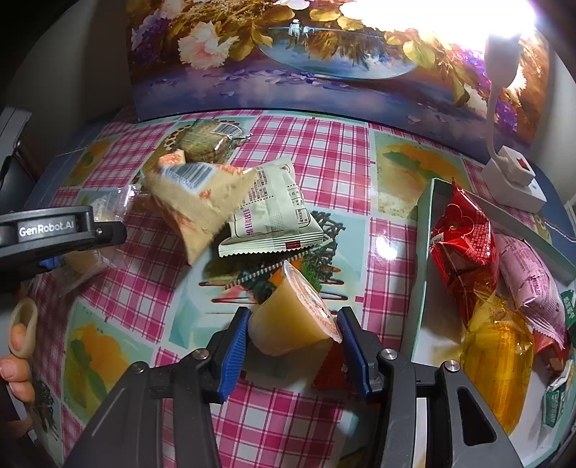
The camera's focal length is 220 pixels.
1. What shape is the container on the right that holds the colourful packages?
Rectangular with rounded corners
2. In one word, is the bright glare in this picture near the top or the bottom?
Top
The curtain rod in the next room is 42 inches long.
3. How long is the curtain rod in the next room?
The curtain rod in the next room is 42 inches long.
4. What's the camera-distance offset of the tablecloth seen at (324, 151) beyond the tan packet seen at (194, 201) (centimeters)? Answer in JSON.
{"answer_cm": 7.0}
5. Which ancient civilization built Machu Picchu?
Machu Picchu was built by the Inca.
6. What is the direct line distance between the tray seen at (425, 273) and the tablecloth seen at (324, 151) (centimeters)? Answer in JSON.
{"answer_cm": 14.1}
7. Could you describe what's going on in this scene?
A black gripper with orange-tipped fingers is holding a pale orange, wedge-like item above a table covered with a pink plaid and fruit-patterned cloth. Several snack packets lie on the table, and a bin on the right holds more colourful wrapped items. Part of a person's hand shows at the left edge.
